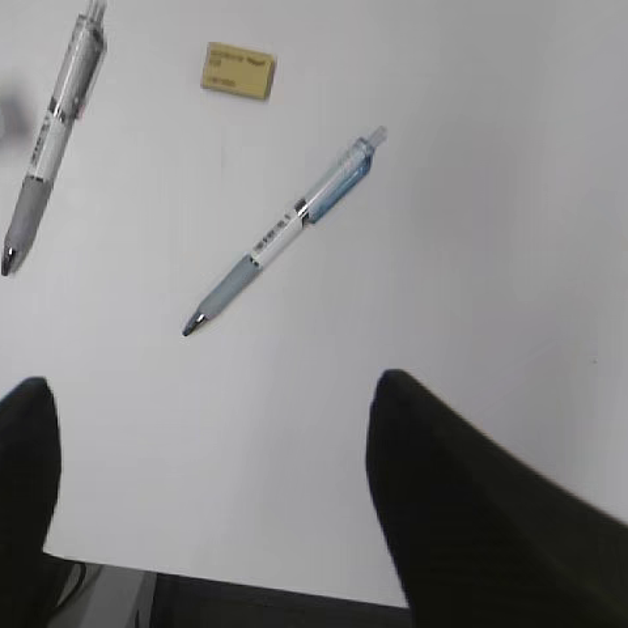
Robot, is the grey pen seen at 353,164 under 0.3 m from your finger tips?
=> yep
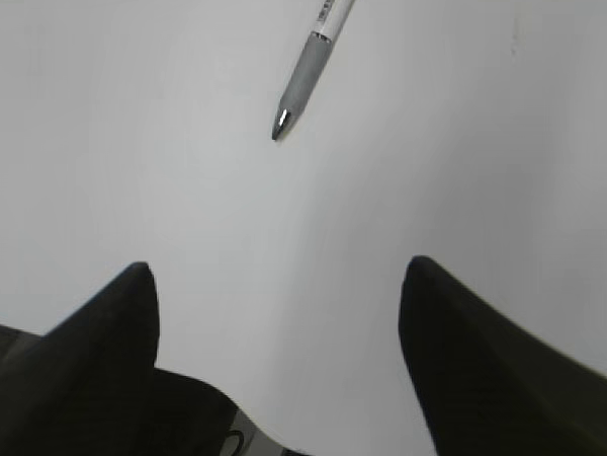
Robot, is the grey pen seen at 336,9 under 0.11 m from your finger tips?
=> nope
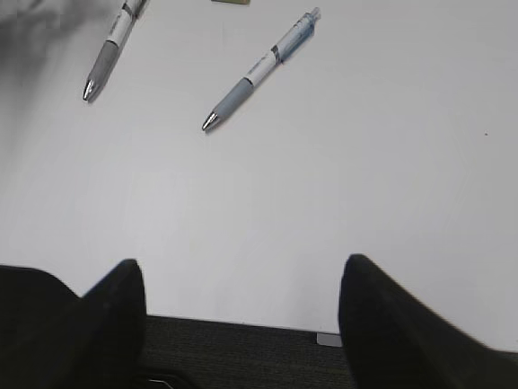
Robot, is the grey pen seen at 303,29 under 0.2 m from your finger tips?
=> nope
